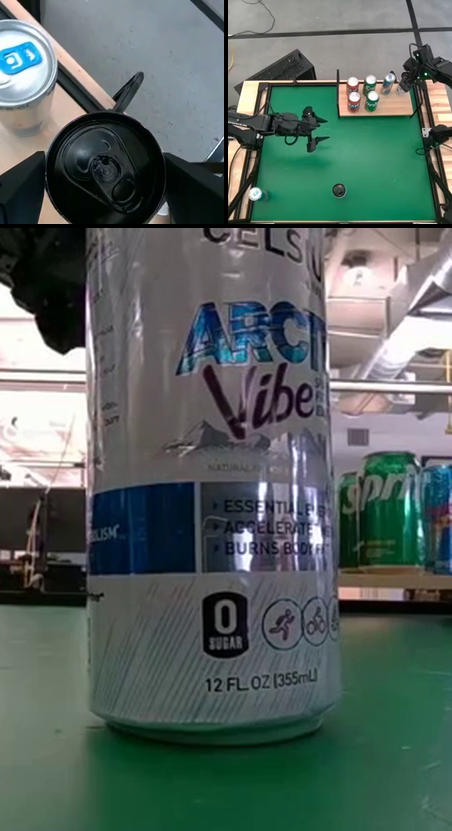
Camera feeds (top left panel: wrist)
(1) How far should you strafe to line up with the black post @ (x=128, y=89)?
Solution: Roughly 4.9 centimetres to the right.
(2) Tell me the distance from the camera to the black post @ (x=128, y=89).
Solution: About 29.0 centimetres from the camera.
